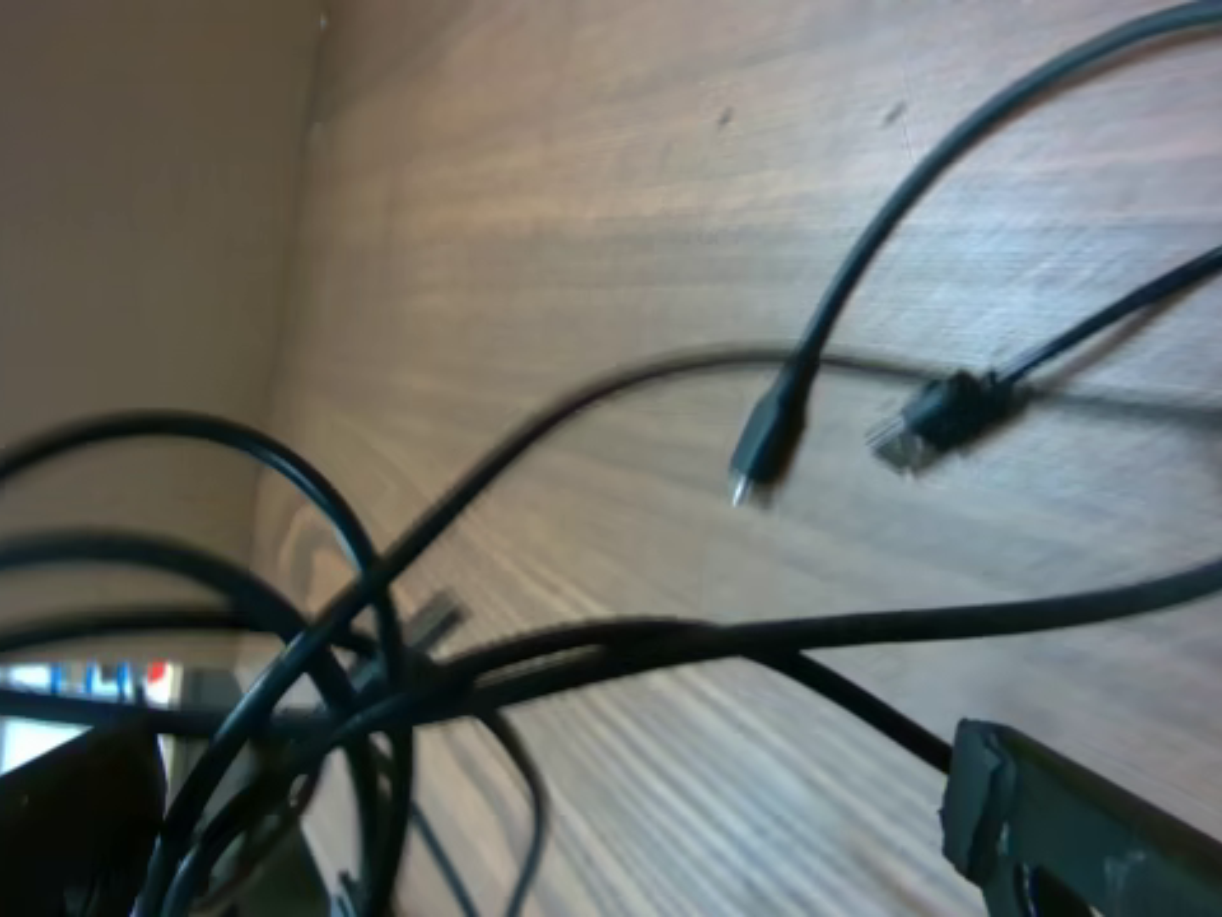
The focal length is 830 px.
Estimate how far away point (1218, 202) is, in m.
0.148
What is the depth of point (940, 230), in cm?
19.5
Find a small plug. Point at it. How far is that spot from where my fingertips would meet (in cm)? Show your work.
Where the fingertips would meet: pixel (565, 760), depth ~ 9.5 cm
Small plug: pixel (963, 406), depth ~ 18.5 cm
Forward = object depth - fingertip depth = 18.5 - 9.5 = 9.0 cm
Right of the fingertips ~ 8.9 cm
Down from the fingertips ~ -4.6 cm
Distance = sqrt(forward**2 + right**2 + down**2) = sqrt(9.0**2 + 8.9**2 + (-4.6)**2) = 13.5 cm
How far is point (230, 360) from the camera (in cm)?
73.8
